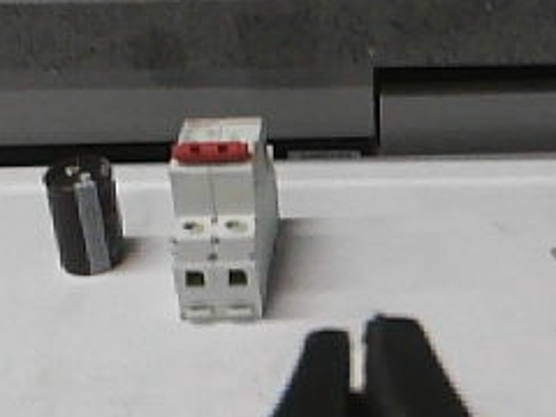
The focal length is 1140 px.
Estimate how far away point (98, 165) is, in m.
0.511
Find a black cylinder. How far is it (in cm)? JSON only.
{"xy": [82, 191], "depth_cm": 49.6}
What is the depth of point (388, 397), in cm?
9.6
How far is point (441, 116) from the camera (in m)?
0.595
